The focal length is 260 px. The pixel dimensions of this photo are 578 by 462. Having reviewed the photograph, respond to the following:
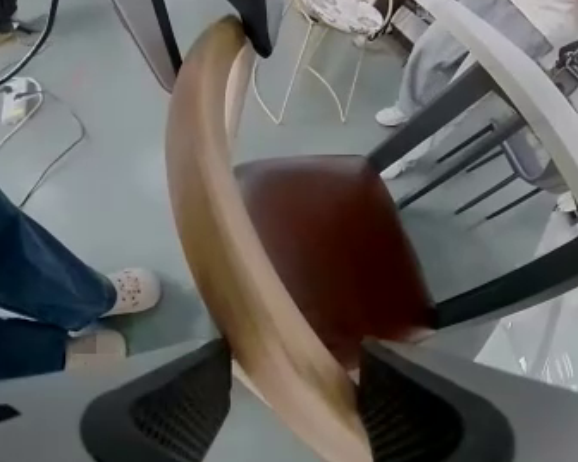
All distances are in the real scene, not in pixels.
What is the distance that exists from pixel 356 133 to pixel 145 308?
1148 millimetres

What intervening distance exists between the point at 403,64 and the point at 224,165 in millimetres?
2339

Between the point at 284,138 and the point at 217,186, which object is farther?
the point at 284,138

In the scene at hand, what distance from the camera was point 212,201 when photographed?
4.22 inches

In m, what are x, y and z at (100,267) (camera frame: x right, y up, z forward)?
(-0.527, -0.108, 0.638)

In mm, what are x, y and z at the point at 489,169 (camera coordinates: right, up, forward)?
(1413, 418, 1523)

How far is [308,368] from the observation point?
0.097 m

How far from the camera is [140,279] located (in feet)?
2.074

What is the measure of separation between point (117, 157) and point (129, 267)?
383mm

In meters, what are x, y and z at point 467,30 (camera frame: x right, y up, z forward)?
(0.176, 0.195, 0.181)

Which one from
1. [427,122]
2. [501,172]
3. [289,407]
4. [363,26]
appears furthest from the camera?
[501,172]

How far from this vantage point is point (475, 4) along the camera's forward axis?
133.7 cm

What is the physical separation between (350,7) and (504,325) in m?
1.667

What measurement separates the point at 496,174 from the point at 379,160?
163.8 centimetres

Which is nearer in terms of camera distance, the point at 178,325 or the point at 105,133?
the point at 178,325

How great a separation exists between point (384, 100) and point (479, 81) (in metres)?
1.277

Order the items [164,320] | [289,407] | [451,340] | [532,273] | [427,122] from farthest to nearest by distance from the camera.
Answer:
[451,340] > [164,320] > [427,122] > [532,273] > [289,407]

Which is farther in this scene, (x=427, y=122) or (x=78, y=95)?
(x=78, y=95)

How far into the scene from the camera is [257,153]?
96.7 cm

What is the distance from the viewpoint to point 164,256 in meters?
0.709

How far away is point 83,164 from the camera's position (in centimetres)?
71.1

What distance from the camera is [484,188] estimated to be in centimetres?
140.9

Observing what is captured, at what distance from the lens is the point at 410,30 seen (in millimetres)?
1894
